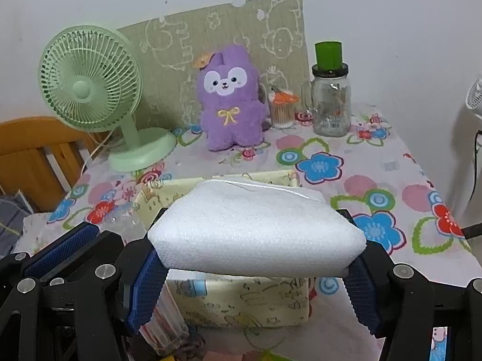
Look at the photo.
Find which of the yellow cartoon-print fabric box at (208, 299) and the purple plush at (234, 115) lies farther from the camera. purple plush
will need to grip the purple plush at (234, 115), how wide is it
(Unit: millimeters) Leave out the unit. 121
